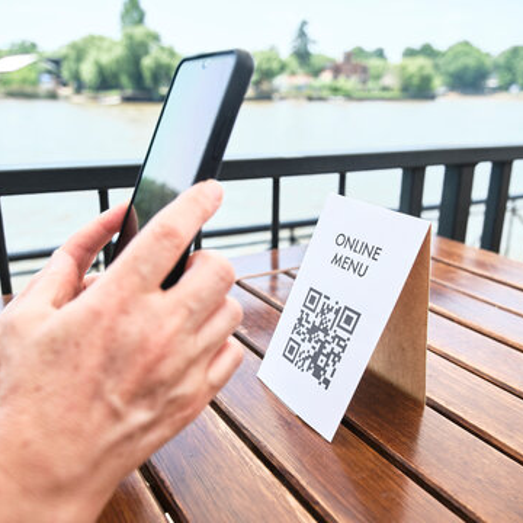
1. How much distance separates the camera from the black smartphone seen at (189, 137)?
About 309 millimetres from the camera.
